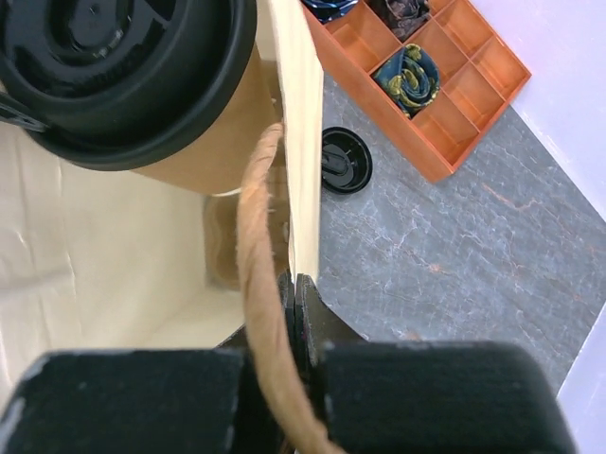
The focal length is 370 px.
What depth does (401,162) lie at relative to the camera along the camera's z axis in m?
0.530

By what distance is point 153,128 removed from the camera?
0.111m

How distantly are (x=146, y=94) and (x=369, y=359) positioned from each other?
0.097 m

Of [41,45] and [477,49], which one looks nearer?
[41,45]

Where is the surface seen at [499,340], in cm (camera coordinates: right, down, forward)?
(28.2, 15.9, 52.1)

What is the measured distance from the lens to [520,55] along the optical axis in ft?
1.929

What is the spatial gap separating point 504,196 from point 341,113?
11.60 inches

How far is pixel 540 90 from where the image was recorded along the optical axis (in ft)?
1.969

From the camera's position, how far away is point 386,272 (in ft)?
1.594

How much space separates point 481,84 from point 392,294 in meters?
0.355

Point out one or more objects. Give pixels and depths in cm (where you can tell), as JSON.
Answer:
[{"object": "loose black lid", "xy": [346, 160], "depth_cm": 49.5}, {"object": "twine handle", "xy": [261, 247]}]

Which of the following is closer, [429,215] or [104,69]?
[104,69]

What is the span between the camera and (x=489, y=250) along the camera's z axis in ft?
1.801

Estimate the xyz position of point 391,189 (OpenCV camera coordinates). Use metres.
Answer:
(0.125, -0.053, 0.515)

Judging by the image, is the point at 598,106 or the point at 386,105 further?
the point at 598,106

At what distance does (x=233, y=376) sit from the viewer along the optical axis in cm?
3.4

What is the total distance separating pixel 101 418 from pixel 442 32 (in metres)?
0.643

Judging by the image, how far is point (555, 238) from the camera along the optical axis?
600mm
